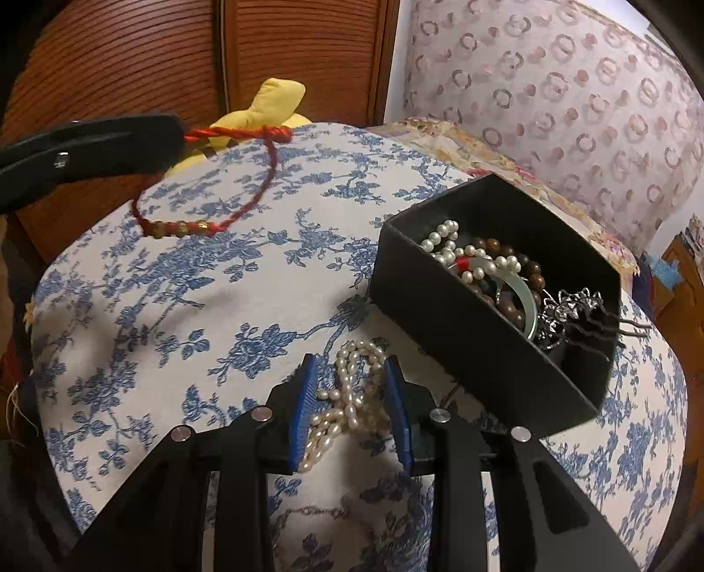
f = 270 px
**Question:** The surface at 577,309: how much farther than the surface at 390,525?
**Answer:** 4.9 centimetres

**Question:** Tell me the distance between the camera and the surface at 552,448.
**Answer:** 10.6 centimetres

**Question:** Which is closer to where the photo was taken from, the surface at 426,496 or the surface at 225,495?
**Answer:** the surface at 225,495

**Question:** camera to the surface at 526,118 distance pls
**Answer:** 123.2 centimetres

**Question:** What is the Euclidean distance between the surface at 225,495 and the surface at 390,525?
**Answer:** 8.7 centimetres

